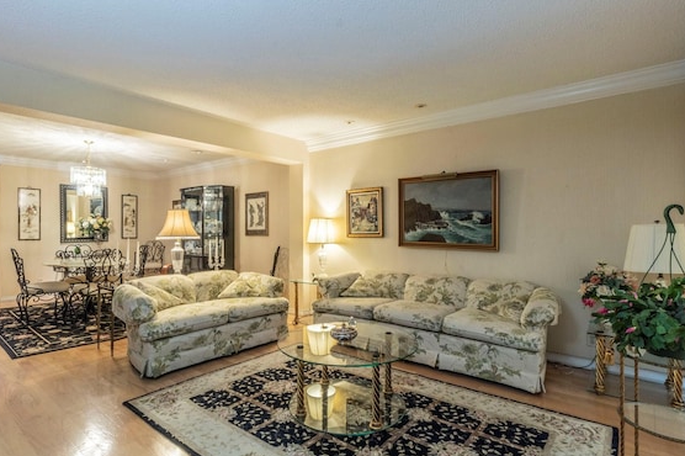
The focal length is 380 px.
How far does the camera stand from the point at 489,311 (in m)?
3.79

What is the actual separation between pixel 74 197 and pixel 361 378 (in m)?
7.40

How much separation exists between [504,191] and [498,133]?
2.09ft

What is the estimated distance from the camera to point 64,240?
24.7 ft

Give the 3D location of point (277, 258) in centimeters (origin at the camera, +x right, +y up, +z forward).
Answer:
(-108, -51, 626)

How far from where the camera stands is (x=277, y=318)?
4474 mm

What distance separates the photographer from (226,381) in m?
3.31

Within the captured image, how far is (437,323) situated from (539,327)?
0.86 metres

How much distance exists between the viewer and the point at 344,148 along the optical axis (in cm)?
537

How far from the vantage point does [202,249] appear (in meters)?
6.99

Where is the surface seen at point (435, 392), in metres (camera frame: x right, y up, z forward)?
(0.77, -1.36, 3.11)

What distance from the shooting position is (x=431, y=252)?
462 centimetres

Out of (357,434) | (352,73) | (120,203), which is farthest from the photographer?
(120,203)

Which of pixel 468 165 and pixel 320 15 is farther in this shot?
pixel 468 165

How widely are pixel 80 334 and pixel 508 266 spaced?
5.27 metres

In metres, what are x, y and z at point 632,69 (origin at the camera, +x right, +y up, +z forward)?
(2.48, 1.35, 3.26)

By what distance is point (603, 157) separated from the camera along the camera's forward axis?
3.55m

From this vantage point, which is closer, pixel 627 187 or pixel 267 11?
pixel 267 11

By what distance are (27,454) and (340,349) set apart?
6.59 feet

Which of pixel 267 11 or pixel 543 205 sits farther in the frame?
pixel 543 205

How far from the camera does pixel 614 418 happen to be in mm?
2680

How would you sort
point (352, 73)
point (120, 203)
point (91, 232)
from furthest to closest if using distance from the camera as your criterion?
point (120, 203) → point (91, 232) → point (352, 73)

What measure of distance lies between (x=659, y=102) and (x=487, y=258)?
2.03 m
